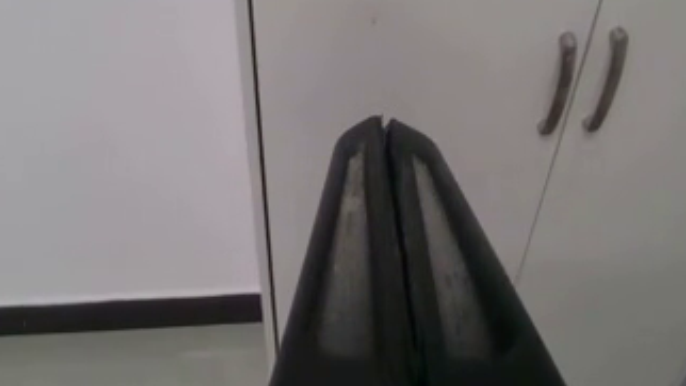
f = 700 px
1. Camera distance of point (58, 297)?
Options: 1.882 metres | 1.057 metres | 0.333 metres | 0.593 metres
1.057 metres
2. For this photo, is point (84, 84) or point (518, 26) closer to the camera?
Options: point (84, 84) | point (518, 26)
point (518, 26)
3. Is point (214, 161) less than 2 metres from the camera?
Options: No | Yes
Yes
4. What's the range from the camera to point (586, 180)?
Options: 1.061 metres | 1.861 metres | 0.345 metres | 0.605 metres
0.605 metres
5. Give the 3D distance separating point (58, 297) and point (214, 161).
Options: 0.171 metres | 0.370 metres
0.370 metres
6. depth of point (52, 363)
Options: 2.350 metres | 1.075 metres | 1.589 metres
1.075 metres
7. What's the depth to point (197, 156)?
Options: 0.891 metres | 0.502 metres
0.891 metres
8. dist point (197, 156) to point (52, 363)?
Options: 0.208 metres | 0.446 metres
0.446 metres
